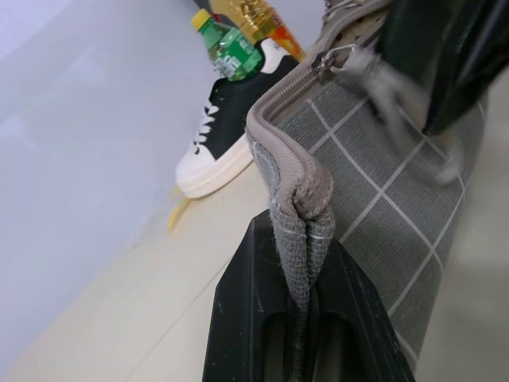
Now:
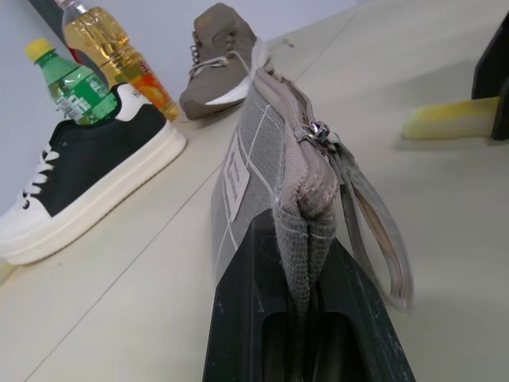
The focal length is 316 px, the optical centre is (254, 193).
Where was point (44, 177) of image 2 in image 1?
[208, 128]
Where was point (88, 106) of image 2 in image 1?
[239, 63]
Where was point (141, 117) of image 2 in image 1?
[282, 68]
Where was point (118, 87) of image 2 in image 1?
[262, 43]
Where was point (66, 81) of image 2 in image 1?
[221, 43]
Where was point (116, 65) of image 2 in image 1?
[253, 23]
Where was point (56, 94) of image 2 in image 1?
[215, 56]
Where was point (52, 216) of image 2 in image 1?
[215, 159]
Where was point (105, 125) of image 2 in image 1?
[252, 79]
